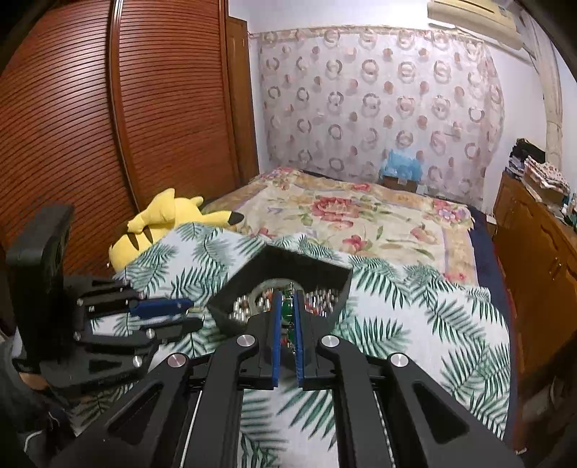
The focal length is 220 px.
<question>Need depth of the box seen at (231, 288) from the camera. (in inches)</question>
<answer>The depth is 10.4 inches.</answer>
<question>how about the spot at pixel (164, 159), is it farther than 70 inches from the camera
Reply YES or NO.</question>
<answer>NO</answer>
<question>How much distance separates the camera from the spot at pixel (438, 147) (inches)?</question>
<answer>It's 56.4 inches away.</answer>
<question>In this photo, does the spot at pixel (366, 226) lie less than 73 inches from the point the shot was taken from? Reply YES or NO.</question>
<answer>YES</answer>
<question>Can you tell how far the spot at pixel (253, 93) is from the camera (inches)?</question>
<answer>I'd estimate 76.8 inches.</answer>
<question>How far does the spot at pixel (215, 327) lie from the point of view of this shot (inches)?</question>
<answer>About 10.6 inches from the camera.</answer>
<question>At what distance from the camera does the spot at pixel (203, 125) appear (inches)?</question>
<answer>41.2 inches or so.</answer>
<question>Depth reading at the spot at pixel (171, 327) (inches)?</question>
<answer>It's roughly 5.9 inches from the lens.</answer>
